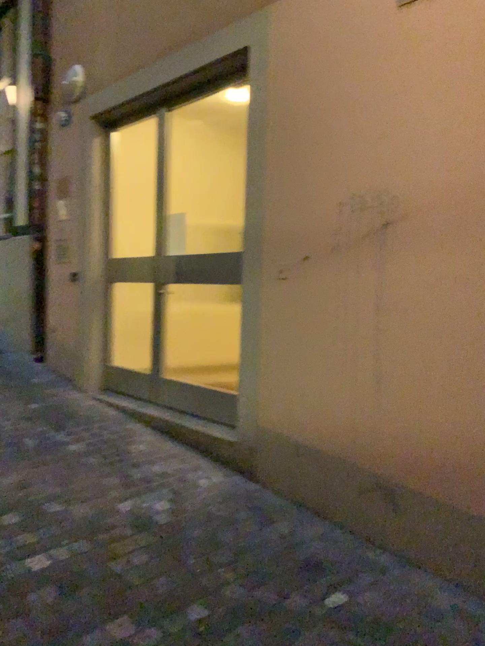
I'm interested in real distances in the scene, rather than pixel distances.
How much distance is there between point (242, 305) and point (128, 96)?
7.01ft

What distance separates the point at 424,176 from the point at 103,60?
2.99 metres

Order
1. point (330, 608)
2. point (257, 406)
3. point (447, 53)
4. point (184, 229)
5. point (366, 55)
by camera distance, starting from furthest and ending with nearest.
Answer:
point (184, 229) > point (257, 406) > point (366, 55) > point (447, 53) > point (330, 608)

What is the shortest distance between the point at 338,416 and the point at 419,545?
25.1 inches

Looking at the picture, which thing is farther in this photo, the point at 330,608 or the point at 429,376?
the point at 429,376

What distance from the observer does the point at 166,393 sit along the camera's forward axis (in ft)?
12.8

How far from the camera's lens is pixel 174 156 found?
3896mm

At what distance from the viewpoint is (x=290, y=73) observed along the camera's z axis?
2.82 meters

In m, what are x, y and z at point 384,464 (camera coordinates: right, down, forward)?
(0.62, 0.65, 2.34)

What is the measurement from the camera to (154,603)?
1.89 metres

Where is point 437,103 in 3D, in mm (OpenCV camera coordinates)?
(798, -868, 2199)

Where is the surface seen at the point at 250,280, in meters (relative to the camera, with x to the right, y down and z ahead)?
(0.05, -0.19, 2.90)

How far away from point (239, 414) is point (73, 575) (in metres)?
1.18

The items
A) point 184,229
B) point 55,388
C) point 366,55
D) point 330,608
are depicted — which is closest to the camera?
point 330,608

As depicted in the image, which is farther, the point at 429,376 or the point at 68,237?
the point at 68,237

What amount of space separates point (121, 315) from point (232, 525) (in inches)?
103

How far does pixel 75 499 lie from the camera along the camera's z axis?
2580 mm

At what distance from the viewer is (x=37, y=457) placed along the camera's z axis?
3037 mm

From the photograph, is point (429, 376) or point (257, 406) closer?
point (429, 376)

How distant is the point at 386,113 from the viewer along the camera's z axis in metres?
2.37

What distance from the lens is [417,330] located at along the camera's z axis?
2.28 meters

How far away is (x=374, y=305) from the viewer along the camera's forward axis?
2416 millimetres

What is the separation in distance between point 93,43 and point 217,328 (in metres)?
2.56
